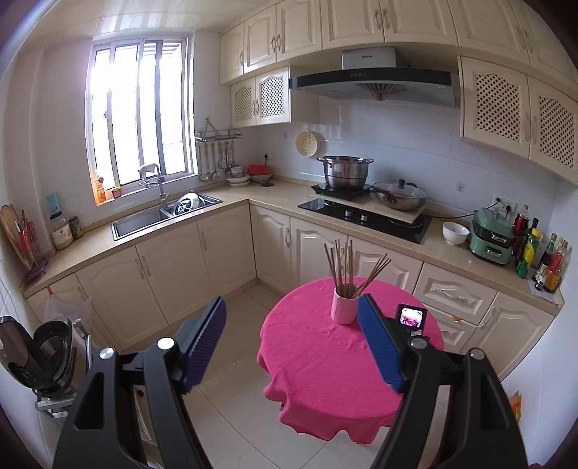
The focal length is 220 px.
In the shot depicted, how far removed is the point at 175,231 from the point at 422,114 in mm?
1676

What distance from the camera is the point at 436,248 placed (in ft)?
2.881

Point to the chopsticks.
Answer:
(349,266)

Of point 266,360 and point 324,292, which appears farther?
point 324,292

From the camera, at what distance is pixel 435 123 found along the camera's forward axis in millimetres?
995

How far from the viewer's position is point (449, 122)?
926 millimetres

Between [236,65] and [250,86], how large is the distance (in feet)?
0.779

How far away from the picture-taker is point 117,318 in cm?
102.0

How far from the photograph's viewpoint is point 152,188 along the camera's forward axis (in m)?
1.478

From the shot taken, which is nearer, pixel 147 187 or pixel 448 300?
pixel 448 300

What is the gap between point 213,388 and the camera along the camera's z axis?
3.384 feet

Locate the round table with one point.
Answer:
(326, 378)

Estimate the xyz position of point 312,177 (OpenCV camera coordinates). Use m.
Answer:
(0.176, -0.538, 1.830)

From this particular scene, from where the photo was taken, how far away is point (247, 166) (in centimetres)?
207.7

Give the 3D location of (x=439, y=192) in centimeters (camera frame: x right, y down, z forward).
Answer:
(93.0, -30.2, 115.2)

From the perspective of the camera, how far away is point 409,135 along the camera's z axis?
115.0 centimetres

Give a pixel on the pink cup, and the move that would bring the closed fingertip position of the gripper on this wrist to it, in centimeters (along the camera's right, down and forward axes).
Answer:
[343, 304], offset (14.9, 14.8, 47.9)

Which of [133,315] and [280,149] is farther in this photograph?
[280,149]

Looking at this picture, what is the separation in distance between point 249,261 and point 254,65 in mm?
1540

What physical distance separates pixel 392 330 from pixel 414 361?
0.020m
